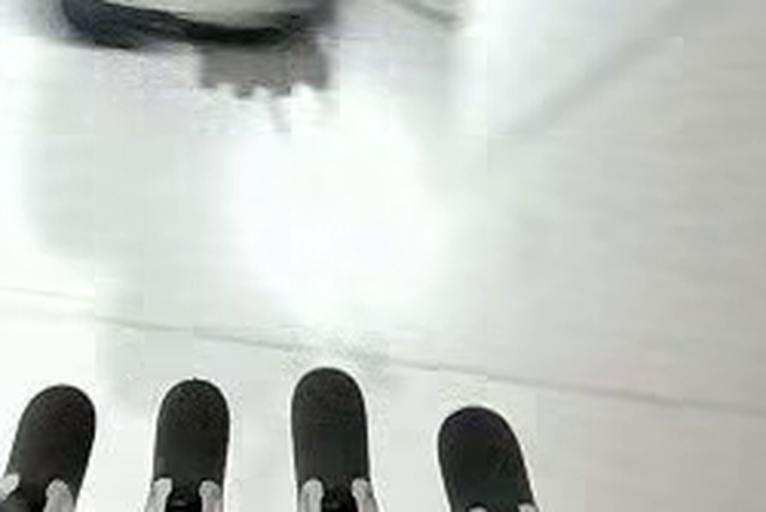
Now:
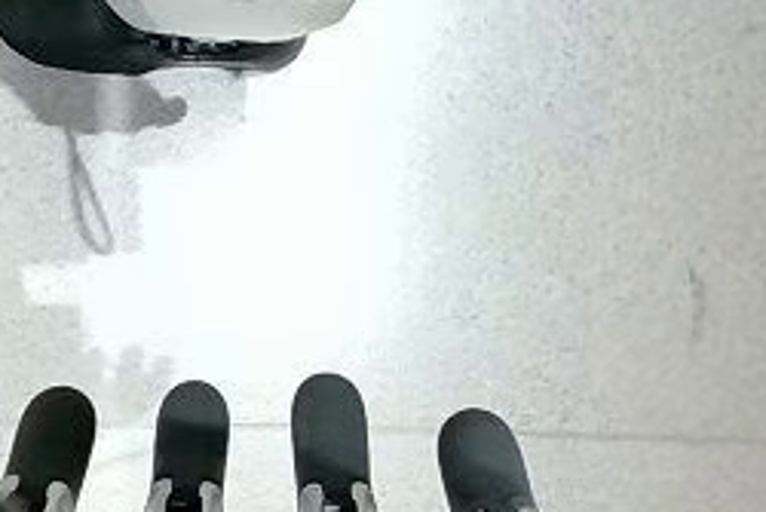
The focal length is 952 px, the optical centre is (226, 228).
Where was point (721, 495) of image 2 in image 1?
[536, 415]
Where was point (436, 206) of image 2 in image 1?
[276, 102]
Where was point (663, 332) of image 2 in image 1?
[492, 249]
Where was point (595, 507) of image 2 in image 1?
[408, 411]
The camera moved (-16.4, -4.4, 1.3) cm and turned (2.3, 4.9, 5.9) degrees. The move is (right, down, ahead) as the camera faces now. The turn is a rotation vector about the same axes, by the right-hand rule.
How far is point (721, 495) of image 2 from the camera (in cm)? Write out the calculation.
Match in image 1: (536, 415)
Lens distortion: too large to triangulate
Depth ≈ 65.7 cm
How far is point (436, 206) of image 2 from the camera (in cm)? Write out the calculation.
Match in image 1: (276, 102)
Lens distortion: small
Without the rotation = (276, 102) rotated by (-2.3, -4.9, -5.9) degrees = (183, 140)
Shift in x = 183 − 436 = -253 px
Pixels from centre = 183 − 226 = -43 px
Depth = (focal length × move right − pixels from centre × move ahead) ÷ shift = (952 × (-16.4) − (-43) × 1.3) ÷ (-253) = (-15612.8 − (-55.9)) ÷ (-253) = -15556.9 ÷ (-253) = 61.5 cm
